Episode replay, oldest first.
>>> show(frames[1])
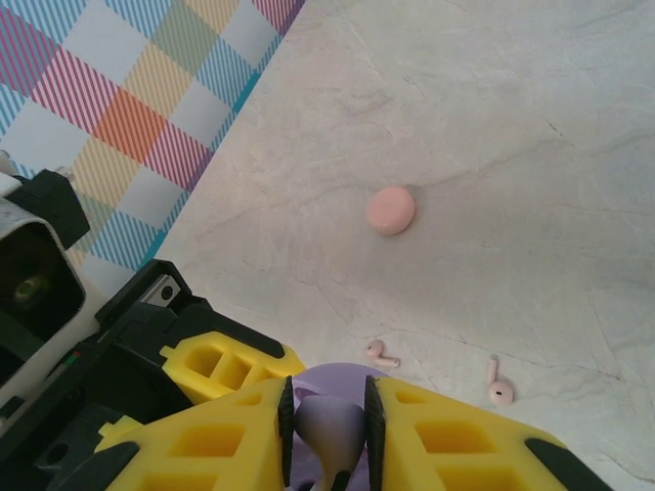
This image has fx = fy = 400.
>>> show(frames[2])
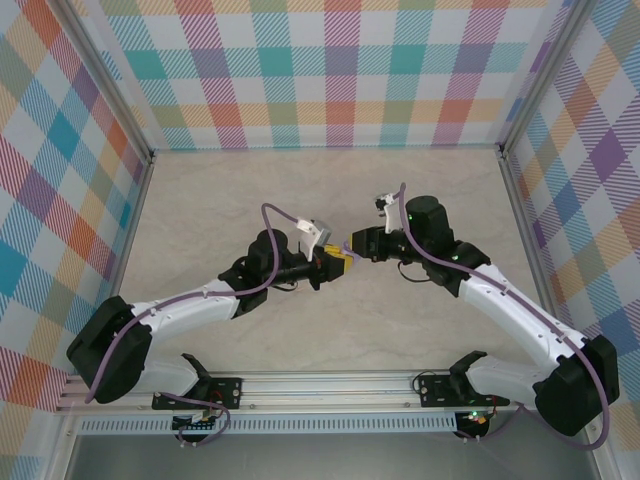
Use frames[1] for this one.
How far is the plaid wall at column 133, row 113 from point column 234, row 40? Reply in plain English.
approx 226 millimetres

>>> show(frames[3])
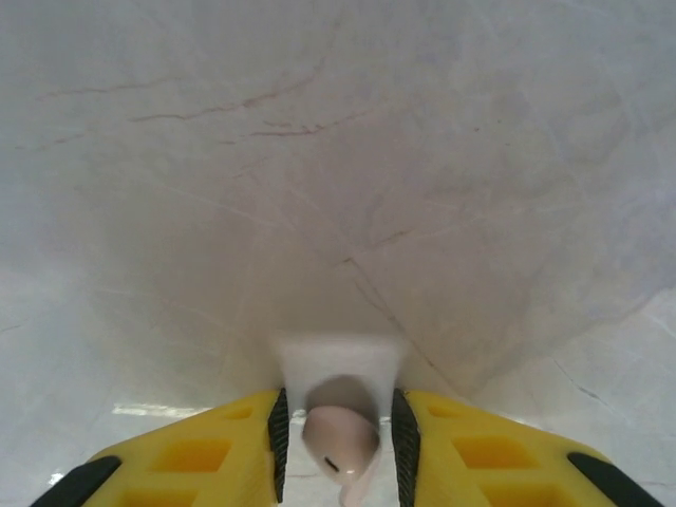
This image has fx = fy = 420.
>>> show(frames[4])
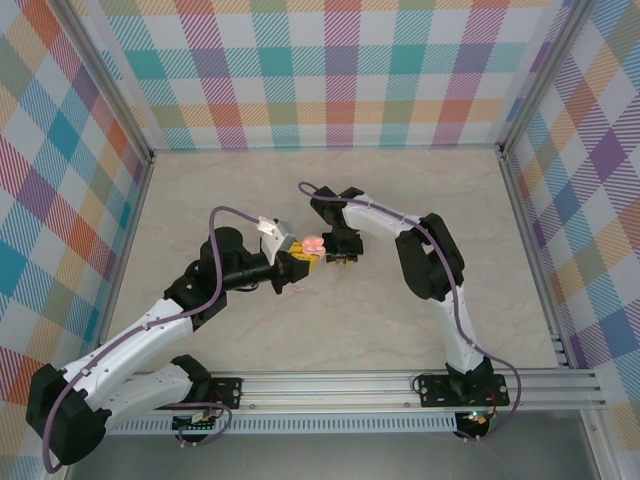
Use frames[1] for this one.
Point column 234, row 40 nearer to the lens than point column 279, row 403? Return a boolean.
False

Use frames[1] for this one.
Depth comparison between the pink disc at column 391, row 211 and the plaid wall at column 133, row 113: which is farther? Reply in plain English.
I'd go with the plaid wall.

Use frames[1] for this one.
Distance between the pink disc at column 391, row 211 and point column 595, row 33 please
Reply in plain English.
Roughly 230 millimetres.

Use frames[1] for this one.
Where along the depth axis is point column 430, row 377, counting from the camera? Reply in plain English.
I'd say 314 millimetres.

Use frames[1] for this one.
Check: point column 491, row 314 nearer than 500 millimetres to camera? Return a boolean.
True

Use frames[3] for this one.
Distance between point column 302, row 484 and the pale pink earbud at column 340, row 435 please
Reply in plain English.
~28 millimetres

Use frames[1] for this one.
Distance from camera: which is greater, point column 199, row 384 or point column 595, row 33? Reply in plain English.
Point column 595, row 33.

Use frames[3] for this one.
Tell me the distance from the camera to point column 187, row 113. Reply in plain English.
It's roughly 64 millimetres from the lens.

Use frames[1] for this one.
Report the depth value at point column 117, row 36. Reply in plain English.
Maybe 600 millimetres.

